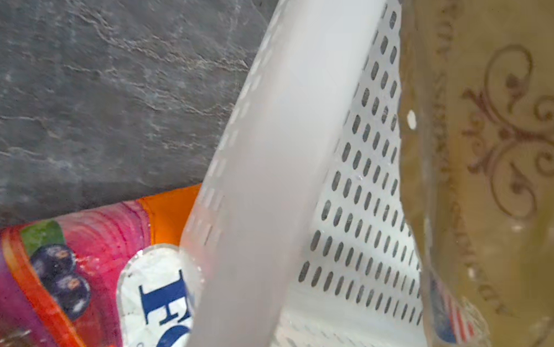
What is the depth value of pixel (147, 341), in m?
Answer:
0.139 m.
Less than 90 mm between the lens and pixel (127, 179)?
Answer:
No.
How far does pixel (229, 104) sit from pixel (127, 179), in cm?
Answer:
5.5 cm.
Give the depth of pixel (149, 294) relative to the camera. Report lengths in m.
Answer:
0.139 m.
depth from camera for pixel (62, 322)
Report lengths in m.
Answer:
0.121 m.
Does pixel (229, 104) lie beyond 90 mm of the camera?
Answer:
Yes.
